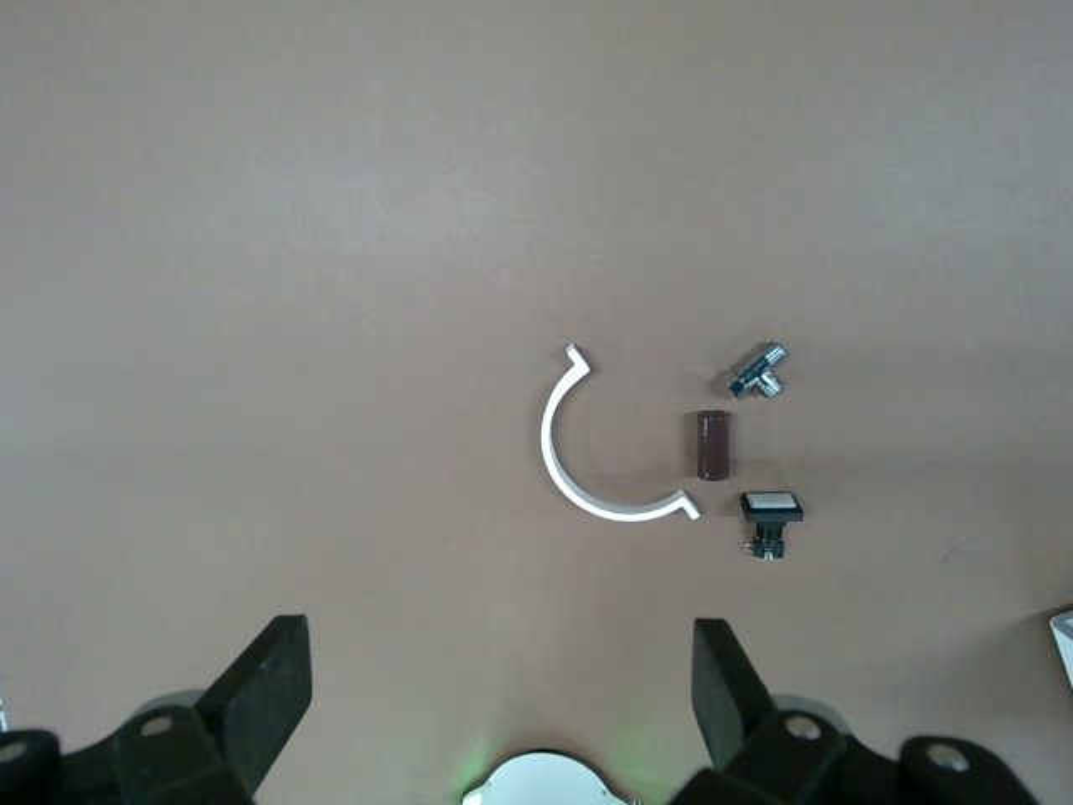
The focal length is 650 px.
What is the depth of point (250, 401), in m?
0.654
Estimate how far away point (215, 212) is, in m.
0.617
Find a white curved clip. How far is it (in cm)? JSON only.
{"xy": [587, 502], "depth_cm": 62.2}
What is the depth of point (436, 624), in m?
0.687
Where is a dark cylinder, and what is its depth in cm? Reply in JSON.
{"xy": [713, 423], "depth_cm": 58.9}
